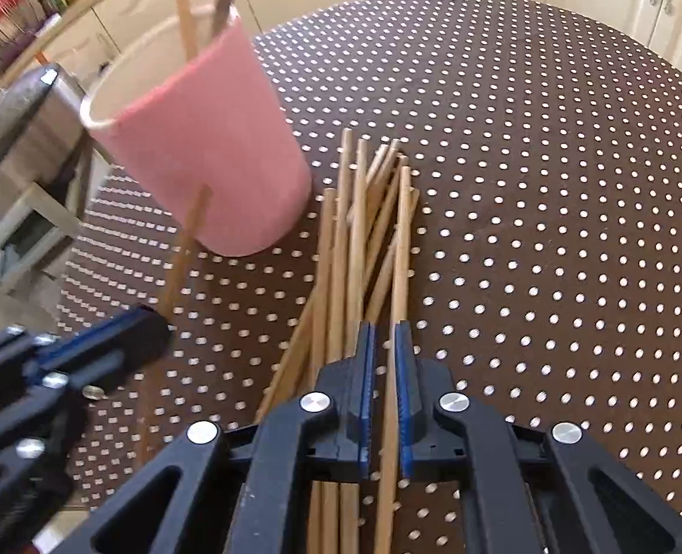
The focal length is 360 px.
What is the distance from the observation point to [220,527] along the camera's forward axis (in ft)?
0.194

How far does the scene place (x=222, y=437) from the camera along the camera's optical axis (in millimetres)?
72

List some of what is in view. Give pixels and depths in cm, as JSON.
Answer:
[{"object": "dotted tablecloth", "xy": [558, 232], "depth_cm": 16.2}]

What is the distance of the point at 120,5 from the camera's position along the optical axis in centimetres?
69.4

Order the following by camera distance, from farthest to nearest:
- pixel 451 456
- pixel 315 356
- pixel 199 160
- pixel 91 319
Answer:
pixel 91 319 > pixel 315 356 > pixel 199 160 > pixel 451 456

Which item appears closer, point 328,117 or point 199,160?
point 199,160

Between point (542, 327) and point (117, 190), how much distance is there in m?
0.317

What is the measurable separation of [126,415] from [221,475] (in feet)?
0.519

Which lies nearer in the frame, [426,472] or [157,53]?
[426,472]

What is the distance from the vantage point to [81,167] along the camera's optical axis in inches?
21.44

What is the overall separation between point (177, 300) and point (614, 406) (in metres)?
0.234

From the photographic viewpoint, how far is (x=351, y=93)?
0.768ft

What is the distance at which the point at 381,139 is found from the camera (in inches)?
8.33

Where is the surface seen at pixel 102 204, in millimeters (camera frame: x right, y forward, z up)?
(-206, 258, 55)

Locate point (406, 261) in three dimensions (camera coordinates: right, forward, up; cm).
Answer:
(3.1, 17.2, 0.7)

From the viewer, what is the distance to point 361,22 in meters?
0.275

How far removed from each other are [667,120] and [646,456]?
23.1 cm

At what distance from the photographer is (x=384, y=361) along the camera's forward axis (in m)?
0.160
